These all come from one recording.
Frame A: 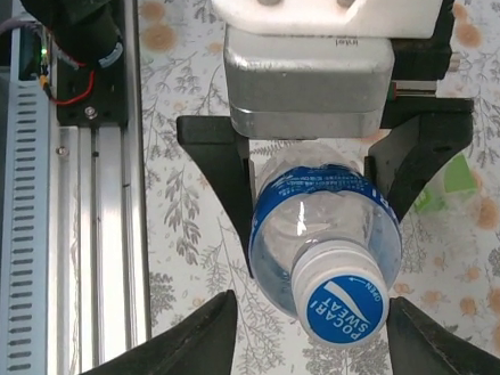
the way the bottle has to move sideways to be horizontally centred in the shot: left.
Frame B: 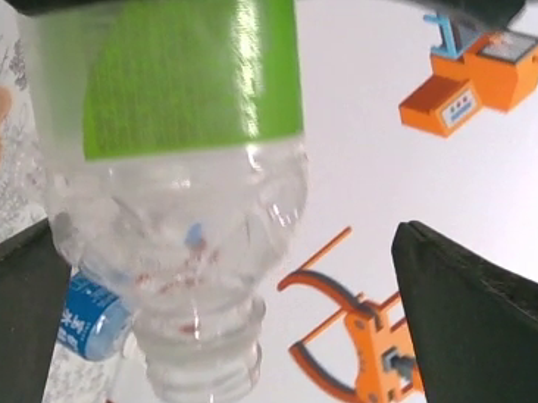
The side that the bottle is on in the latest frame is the left.
